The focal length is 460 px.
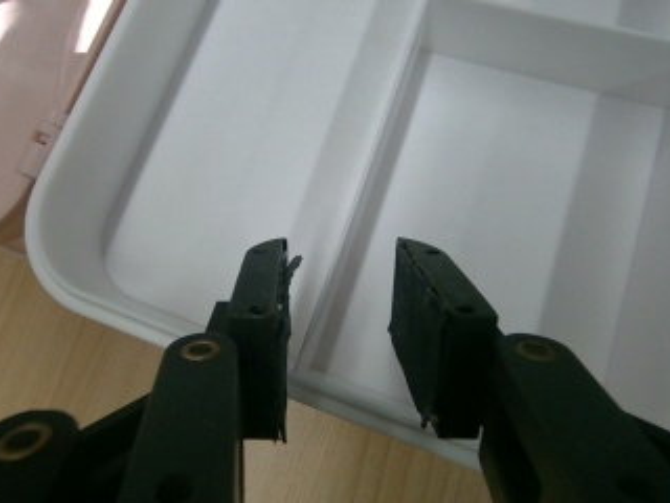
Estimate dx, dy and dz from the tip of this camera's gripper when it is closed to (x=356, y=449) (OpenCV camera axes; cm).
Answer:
(1.1, 8.7, 10.4)

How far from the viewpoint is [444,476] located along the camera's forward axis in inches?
8.48

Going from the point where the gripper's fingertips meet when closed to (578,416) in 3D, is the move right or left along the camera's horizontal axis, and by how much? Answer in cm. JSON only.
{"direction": "right", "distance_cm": 3.3}

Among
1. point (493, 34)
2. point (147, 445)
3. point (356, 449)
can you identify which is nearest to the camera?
point (147, 445)

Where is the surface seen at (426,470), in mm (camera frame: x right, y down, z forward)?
(42, 102, 216)

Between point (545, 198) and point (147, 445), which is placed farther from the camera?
point (545, 198)

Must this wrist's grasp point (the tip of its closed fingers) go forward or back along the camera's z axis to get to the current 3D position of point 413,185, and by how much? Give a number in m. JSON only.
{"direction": "forward", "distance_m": 0.087}

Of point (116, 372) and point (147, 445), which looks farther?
point (116, 372)

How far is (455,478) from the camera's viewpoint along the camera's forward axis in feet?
0.706

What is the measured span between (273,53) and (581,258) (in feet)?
0.522

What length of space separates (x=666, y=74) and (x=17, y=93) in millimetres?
258

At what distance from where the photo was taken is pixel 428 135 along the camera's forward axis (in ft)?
0.673

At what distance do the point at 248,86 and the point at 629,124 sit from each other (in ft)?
0.548

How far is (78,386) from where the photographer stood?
0.742 feet

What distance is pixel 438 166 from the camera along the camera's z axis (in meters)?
0.203

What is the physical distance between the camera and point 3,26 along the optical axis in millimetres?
179

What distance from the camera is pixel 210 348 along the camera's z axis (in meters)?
0.068

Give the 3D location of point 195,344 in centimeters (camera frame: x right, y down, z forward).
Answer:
(-2.1, 1.4, 6.8)

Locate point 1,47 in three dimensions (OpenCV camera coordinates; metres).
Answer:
(-0.139, -0.085, 0.176)

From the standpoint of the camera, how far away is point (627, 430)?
6.0 centimetres

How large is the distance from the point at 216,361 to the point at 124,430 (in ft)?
0.051

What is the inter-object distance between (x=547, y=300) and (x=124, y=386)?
204 millimetres

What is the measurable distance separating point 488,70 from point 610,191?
74 mm

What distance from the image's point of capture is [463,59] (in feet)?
0.691

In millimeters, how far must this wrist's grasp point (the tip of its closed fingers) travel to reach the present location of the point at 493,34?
140

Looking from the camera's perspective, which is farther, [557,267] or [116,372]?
[116,372]

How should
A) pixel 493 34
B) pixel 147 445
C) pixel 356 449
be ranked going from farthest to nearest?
pixel 356 449
pixel 493 34
pixel 147 445
